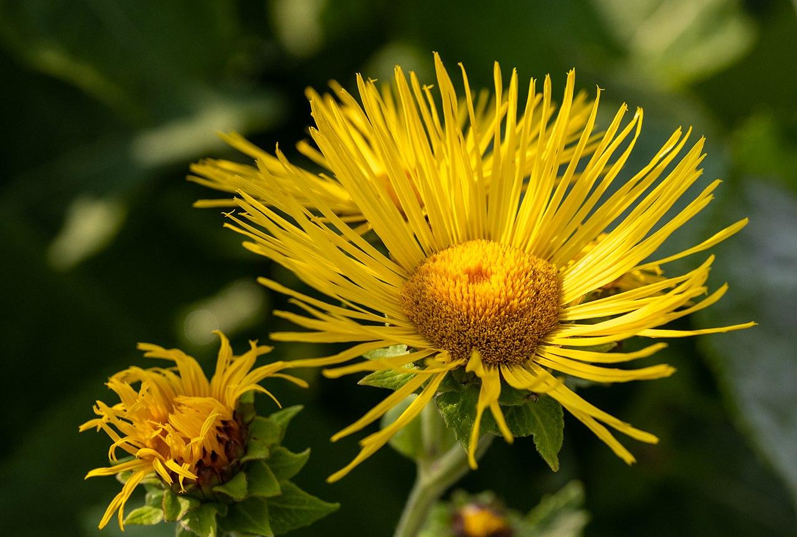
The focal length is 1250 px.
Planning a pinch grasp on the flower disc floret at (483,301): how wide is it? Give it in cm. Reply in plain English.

Probably around 2.5 cm.

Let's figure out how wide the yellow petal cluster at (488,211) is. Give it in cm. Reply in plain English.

Maybe 7.7 cm.

